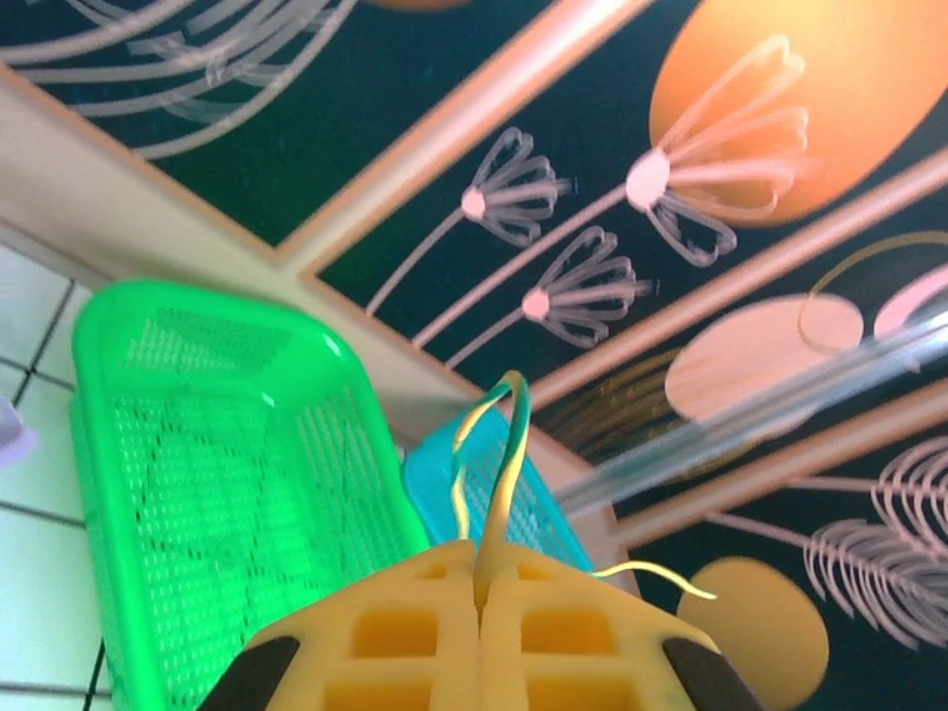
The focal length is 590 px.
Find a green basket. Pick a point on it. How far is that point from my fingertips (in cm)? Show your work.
Where the fingertips would meet: at (479, 572), depth ≈ 9.4 cm
Green basket: at (239, 459), depth ≈ 52.4 cm
Ahead = object depth - fingertip depth = 52.4 - 9.4 = 43.0 cm
Right of the fingertips ≈ -20.9 cm
Down from the fingertips ≈ 5.6 cm
Total distance = √(ahead² + right² + down²) = √(43.0² + (-20.9)² + 5.6²) = 48.1 cm
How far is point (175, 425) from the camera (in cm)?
48.9
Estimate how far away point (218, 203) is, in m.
0.495
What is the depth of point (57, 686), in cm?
34.3
